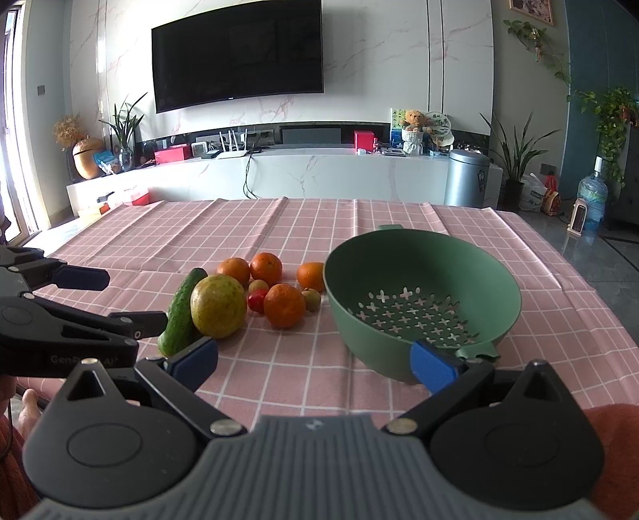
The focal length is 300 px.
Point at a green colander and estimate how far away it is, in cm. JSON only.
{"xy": [398, 286], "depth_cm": 36.7}
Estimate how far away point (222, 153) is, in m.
1.852
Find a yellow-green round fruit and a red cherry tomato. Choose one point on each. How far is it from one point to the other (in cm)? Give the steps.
Yellow-green round fruit: at (218, 300), depth ≈ 28.5 cm
Red cherry tomato: at (256, 299), depth ≈ 34.1 cm
Gap in the image plane ≈ 2.7 cm
Depth gap = 34.1 - 28.5 = 5.6 cm
Straight-line distance = √(gap in the image plane² + depth gap²) = √(2.7² + 5.6²) = 6.2 cm
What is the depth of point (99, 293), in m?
0.384
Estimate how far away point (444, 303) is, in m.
0.344
